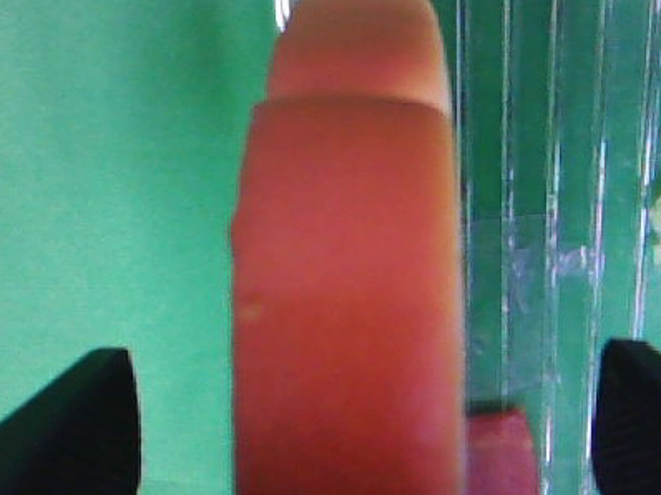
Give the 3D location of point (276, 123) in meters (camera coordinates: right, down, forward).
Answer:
(-0.005, -0.011, 0.073)

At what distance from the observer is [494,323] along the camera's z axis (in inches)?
8.48

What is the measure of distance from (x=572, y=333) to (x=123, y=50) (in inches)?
5.25

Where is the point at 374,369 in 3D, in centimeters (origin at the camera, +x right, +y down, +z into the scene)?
(0.4, 1.0, 6.7)

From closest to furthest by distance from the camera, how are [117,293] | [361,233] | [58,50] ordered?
[361,233], [58,50], [117,293]

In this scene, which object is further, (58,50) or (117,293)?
(117,293)

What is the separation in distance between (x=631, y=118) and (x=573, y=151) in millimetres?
16

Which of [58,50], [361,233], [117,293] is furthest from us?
[117,293]

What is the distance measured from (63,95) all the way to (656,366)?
0.469 ft

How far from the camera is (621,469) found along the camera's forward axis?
4.39 inches

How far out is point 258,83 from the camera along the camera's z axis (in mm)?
191

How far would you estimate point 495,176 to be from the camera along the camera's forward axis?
0.657 feet

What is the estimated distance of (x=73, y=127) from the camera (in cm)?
19.4

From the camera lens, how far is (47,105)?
7.55 inches

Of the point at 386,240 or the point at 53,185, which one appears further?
the point at 53,185

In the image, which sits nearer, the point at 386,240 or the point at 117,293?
the point at 386,240

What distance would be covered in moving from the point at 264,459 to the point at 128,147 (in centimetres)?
14.2

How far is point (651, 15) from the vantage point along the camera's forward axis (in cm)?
18.5

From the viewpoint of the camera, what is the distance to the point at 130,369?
0.119m

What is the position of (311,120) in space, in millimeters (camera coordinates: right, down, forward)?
(-2, -11, 73)

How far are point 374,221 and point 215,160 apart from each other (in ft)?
0.441

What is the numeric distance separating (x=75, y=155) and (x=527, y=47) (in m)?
0.110

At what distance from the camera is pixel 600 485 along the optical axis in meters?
0.120
